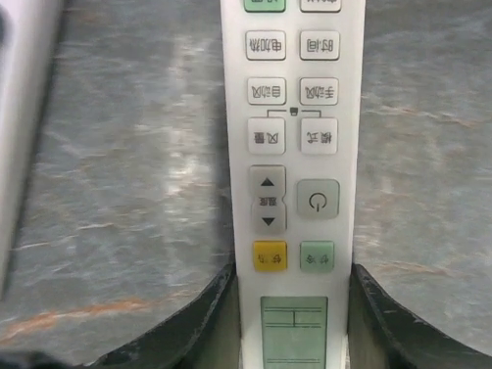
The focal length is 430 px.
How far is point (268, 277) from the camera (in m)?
0.129
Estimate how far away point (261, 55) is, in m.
0.106
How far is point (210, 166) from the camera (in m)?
0.136
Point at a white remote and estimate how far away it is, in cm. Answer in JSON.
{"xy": [292, 25], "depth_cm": 10.4}
